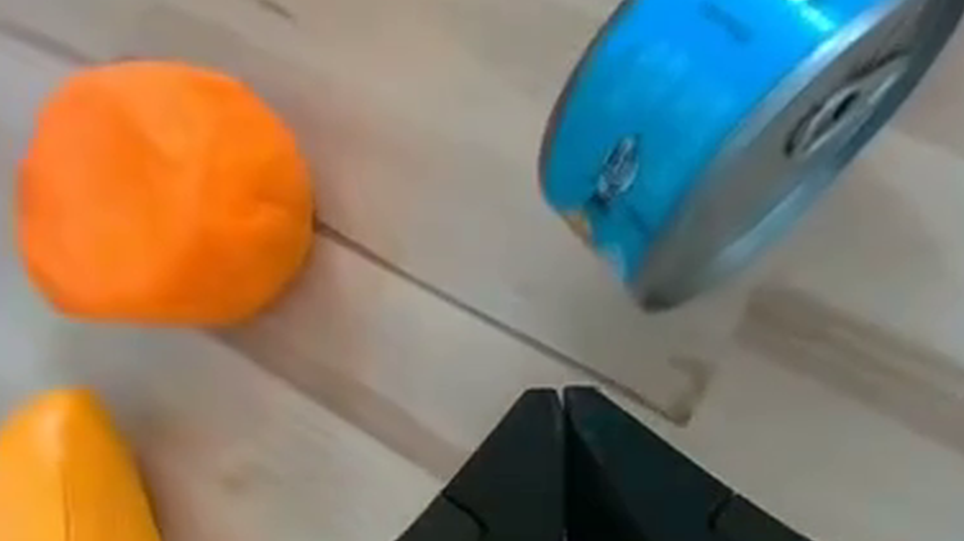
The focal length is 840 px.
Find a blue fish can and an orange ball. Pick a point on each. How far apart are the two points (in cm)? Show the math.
Blue fish can: at (765, 49), depth ≈ 13.0 cm
Orange ball: at (167, 180), depth ≈ 20.0 cm
Offset in the image plane ≈ 12.1 cm
Depth offset = 20.0 - 13.0 = 7.0 cm
Total distance = sqrt(offset in the image plane^2 + depth offset^2) = sqrt(12.1^2 + 7.0^2) = 14.0 cm
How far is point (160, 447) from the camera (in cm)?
25.7
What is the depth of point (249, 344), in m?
0.251
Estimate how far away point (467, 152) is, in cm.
23.5
